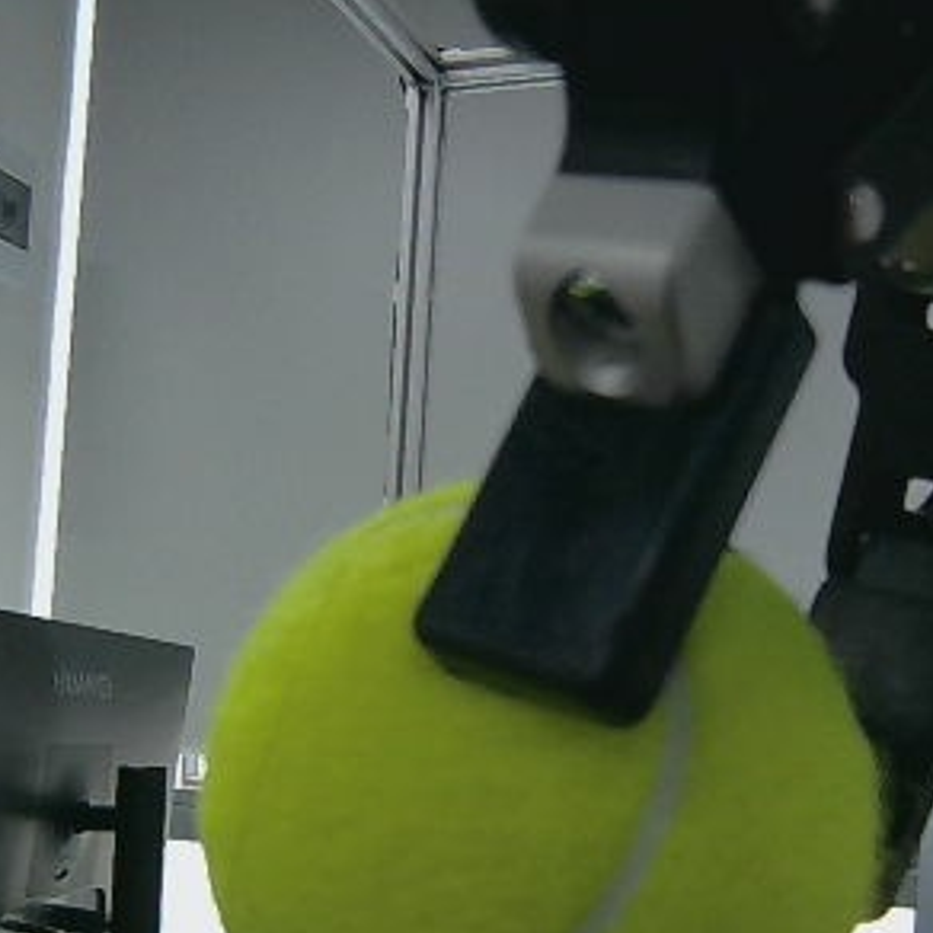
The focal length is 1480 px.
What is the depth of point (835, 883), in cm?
14.1
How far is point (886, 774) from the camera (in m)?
0.187
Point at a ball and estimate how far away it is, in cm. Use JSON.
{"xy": [544, 925], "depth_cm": 13.1}
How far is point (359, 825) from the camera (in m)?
0.134
